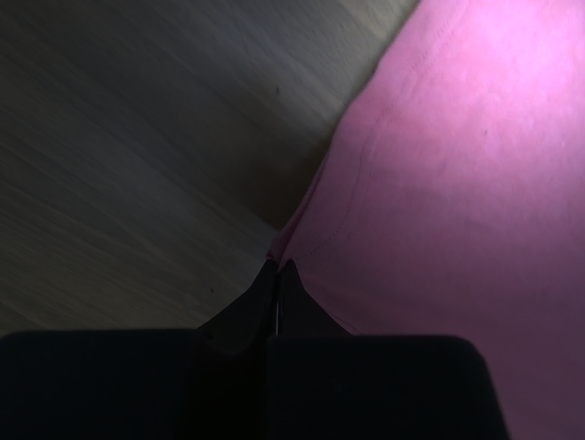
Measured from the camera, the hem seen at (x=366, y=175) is 18.8 centimeters away.
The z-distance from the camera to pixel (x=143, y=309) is 20.2 centimeters.
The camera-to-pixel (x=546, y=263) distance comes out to 21.9 centimeters.
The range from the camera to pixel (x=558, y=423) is 26.7 centimeters.
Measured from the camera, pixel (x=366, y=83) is 17.6 centimeters away.
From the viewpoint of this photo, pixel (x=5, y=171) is 16.8 centimeters away.
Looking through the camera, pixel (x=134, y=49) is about 15.8 centimeters away.
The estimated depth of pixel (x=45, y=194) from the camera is 17.4 centimeters.
